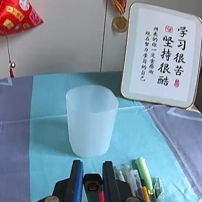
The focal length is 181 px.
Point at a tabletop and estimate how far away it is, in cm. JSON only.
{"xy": [12, 135], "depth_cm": 31.0}
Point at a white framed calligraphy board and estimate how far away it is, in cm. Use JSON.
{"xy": [163, 55], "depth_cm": 37.9}
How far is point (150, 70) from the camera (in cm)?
39.2
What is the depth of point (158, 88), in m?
0.401
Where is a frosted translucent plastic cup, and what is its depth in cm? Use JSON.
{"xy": [92, 124], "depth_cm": 24.0}
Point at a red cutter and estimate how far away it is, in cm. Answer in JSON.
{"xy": [95, 201], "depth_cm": 12.7}
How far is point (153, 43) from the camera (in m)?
0.372
